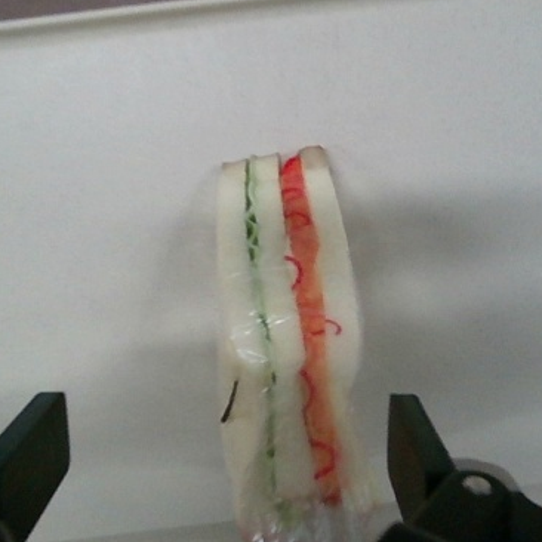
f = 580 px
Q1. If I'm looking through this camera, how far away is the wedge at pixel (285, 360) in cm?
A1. 21.2

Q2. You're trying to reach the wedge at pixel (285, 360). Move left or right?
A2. right

